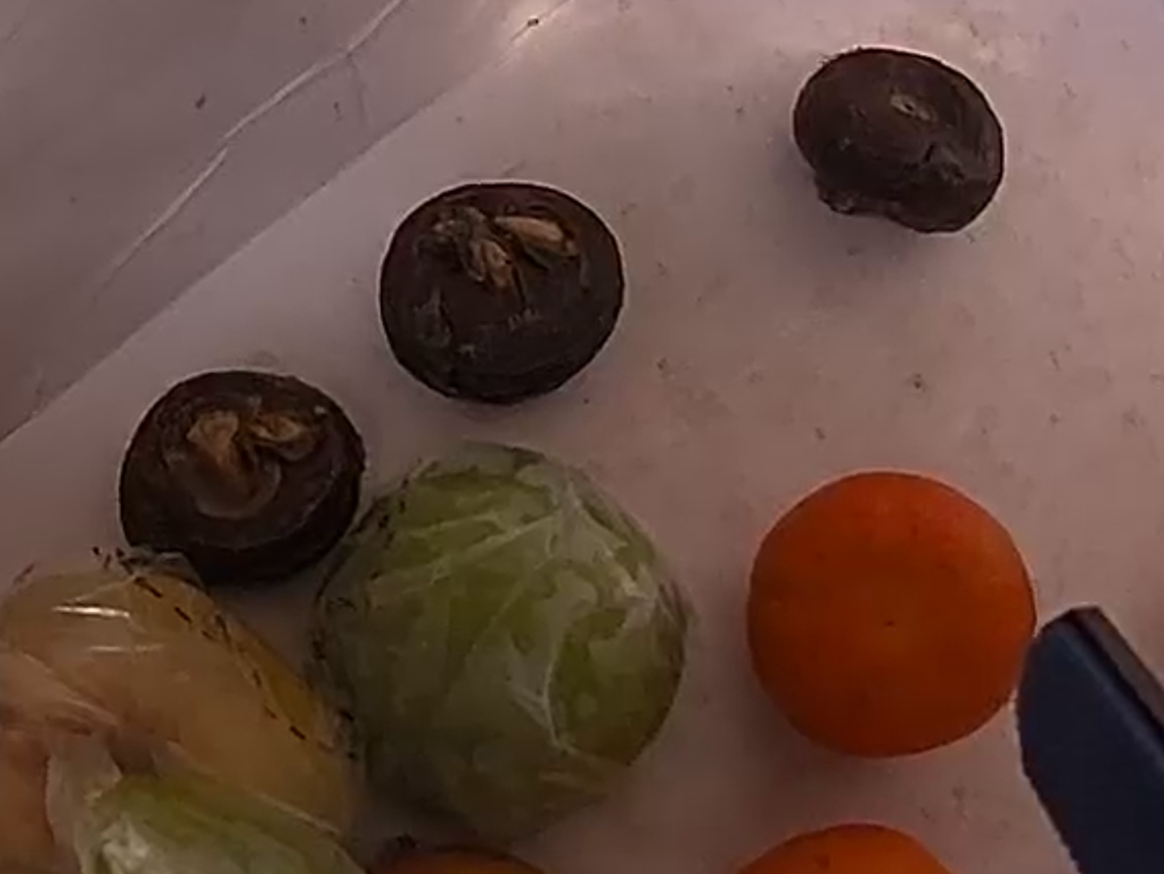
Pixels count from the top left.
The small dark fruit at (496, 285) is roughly 4.2 centimetres across.
